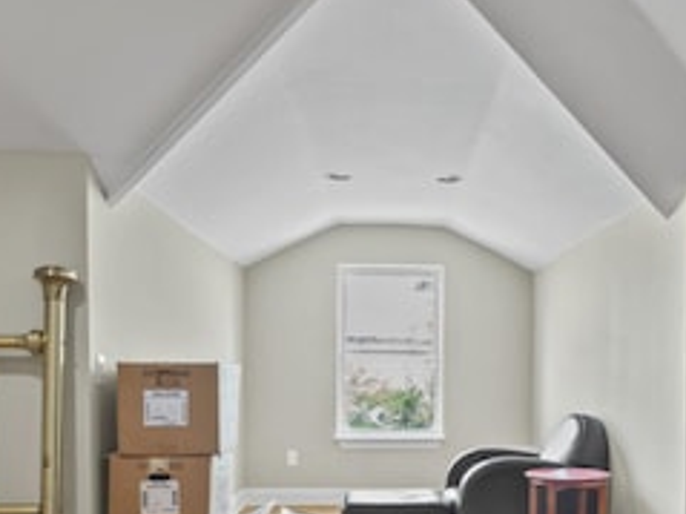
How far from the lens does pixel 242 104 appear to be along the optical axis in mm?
3537

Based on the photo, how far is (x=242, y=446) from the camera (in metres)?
6.74

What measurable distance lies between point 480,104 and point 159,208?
1.80 m

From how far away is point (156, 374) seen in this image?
11.4ft

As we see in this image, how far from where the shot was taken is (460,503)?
4.35 meters

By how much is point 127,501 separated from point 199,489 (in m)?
0.29

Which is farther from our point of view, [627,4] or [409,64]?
[409,64]

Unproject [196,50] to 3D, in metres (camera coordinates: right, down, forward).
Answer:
(-0.47, -0.67, 3.01)

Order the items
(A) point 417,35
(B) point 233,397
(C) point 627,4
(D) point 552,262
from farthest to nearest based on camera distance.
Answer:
(D) point 552,262 > (B) point 233,397 > (A) point 417,35 > (C) point 627,4

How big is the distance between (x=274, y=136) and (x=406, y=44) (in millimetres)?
1127

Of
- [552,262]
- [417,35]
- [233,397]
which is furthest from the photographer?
[552,262]

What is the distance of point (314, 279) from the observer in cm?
696

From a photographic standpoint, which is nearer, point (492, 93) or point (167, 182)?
point (492, 93)

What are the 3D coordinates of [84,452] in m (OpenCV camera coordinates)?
(-1.02, 0.80, 3.36)

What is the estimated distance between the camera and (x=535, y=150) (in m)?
3.96

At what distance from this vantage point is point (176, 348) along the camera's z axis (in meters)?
4.72

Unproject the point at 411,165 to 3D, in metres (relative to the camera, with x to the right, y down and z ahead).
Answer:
(0.43, -0.51, 4.85)

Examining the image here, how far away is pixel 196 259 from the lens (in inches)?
207

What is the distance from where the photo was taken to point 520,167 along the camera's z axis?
4.34 m

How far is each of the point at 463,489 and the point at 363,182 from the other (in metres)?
2.05

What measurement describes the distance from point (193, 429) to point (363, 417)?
349 cm

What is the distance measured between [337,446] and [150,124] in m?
4.01

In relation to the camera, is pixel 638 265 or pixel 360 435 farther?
pixel 360 435
